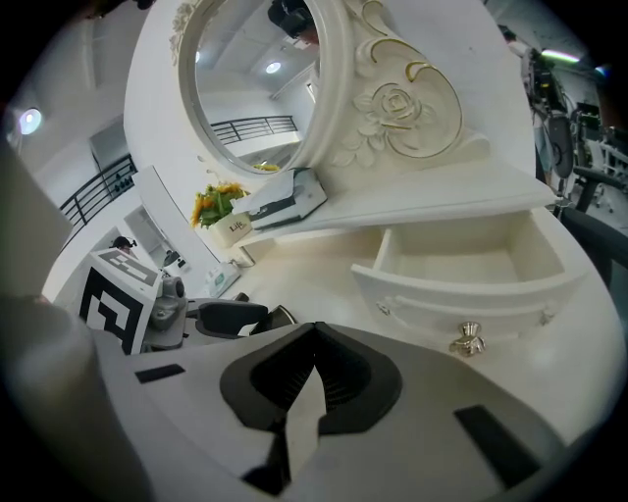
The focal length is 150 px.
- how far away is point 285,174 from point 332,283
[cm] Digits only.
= 19.2
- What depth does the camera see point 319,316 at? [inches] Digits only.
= 7.2
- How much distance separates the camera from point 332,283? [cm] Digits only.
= 22.1
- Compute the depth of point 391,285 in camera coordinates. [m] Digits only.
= 0.089
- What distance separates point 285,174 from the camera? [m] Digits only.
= 0.225
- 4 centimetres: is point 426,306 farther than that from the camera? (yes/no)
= Yes
